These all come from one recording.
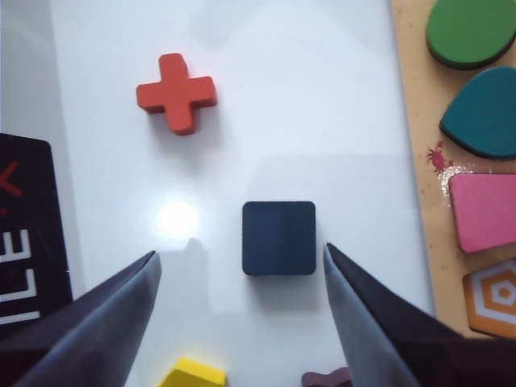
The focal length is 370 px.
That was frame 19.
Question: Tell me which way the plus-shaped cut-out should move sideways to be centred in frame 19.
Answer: right

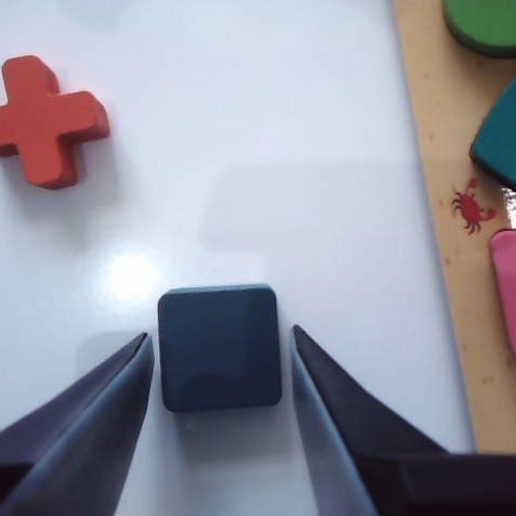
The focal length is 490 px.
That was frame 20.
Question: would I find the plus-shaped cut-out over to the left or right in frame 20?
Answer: left

